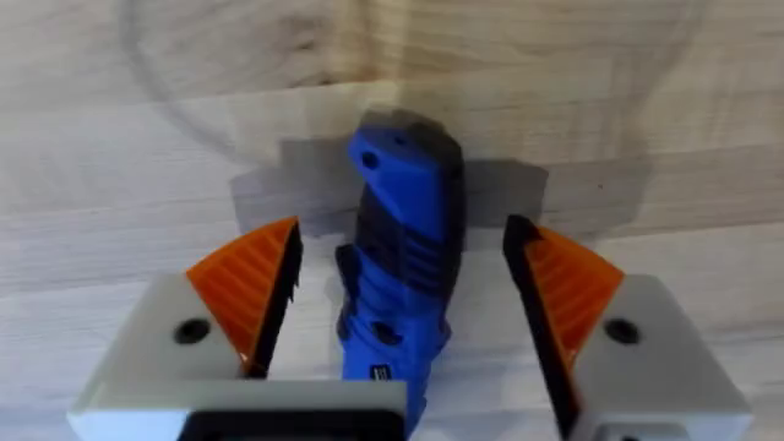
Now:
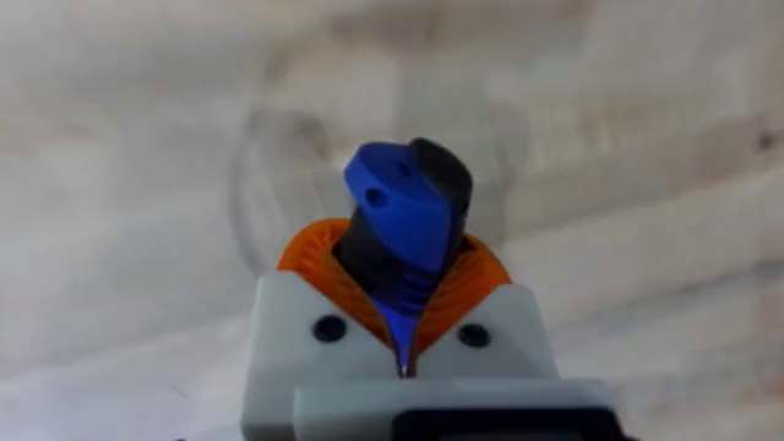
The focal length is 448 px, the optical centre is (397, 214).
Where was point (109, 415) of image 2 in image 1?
[35, 358]
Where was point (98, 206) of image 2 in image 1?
out of view
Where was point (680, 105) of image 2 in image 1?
out of view
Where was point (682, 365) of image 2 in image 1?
[756, 389]
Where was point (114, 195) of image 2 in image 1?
out of view
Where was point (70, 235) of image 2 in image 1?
out of view
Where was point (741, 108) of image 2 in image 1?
out of view
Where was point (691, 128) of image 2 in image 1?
out of view
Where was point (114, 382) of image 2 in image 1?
[32, 328]
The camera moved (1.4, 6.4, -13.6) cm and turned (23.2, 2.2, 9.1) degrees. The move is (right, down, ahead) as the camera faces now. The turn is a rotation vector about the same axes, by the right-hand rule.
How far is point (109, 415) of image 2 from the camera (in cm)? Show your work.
In image 1: (35, 358)
Lens distortion: small
With the camera's turn undone = (35, 358) rotated by (-23.2, -2.2, -9.1) degrees = (-59, 703)
Shift in y = 703 − 415 = 288 px
Pixels from centre = 703 − 214 = 489 px
Depth = (focal length × move down − pixels from centre × move ahead) / shift = (448 × 6.4 − 489 × (-13.6)) / 288 = (2867.2 − (-6650.4)) / 288 = 9517.6 / 288 = 33.0 cm
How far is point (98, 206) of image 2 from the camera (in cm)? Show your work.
In image 1: out of view, so can't triangulate
Estimated depth ≈ 30.1 cm
